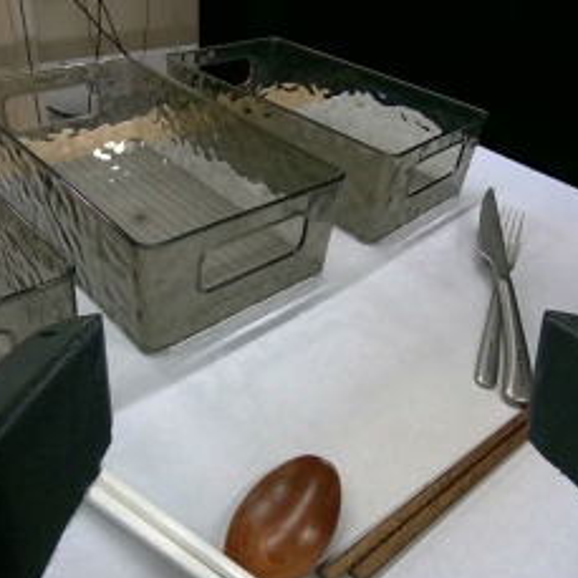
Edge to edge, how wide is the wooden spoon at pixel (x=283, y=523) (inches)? 1.5 inches
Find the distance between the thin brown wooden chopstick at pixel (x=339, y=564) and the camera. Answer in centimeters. 23.2 centimeters
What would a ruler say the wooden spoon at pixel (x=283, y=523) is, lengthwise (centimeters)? 5.8 centimeters
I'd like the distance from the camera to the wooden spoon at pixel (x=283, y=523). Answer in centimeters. 22.9 centimeters
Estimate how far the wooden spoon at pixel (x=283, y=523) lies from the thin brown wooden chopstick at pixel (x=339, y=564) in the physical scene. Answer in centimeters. 3.0 centimeters
